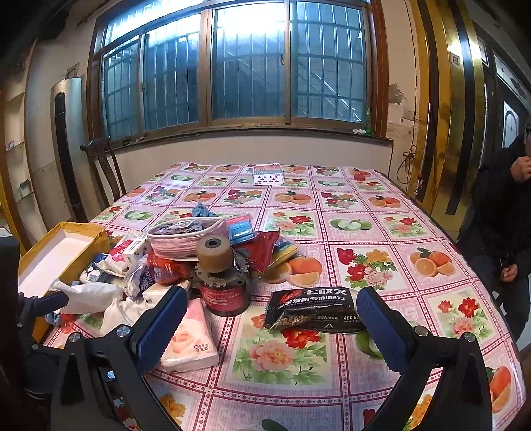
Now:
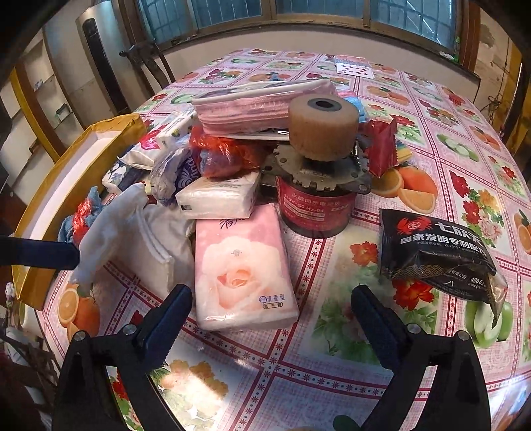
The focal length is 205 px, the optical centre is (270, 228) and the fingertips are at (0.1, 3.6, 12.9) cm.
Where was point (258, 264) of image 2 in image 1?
[192, 330]
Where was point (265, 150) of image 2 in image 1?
[192, 266]
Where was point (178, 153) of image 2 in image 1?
[140, 267]
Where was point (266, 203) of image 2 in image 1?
[195, 298]
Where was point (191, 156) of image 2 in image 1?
[148, 270]
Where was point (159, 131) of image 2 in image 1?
[123, 248]
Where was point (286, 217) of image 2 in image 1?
[208, 306]
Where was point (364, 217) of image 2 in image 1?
[260, 299]
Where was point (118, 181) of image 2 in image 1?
[95, 280]
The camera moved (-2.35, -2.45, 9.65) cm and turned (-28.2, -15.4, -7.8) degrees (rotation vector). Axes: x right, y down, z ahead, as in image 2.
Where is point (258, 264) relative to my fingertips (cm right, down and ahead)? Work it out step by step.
Match in image 1: (192, 330)
Lens distortion: too large to triangulate
Depth ≈ 11.2 cm
Right of the camera = (x - centre x) × depth / focal length = (258 - 270) × 11.2 / 205 = -0.7 cm
Down from the camera = (y - centre y) × depth / focal length = (264 - 228) × 11.2 / 205 = 2.0 cm
Offset = (right, down, depth) - fingertips = (-0.7, 2.0, 11.2) - (0.1, 3.6, 12.9) = (-0.8, -1.6, -1.7) cm
Between the fingers? no
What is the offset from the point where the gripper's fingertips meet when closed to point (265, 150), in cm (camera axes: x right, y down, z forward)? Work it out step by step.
Match in image 1: (192, 266)
Lens distortion: too large to triangulate
Depth ≈ 14.1 cm
Right of the camera ≈ -0.4 cm
Down from the camera ≈ -5.6 cm
Offset = (right, down, depth) - fingertips = (-0.4, -5.6, 14.1) - (0.1, 3.6, 12.9) = (-0.5, -9.2, 1.2) cm
Between the fingers? no
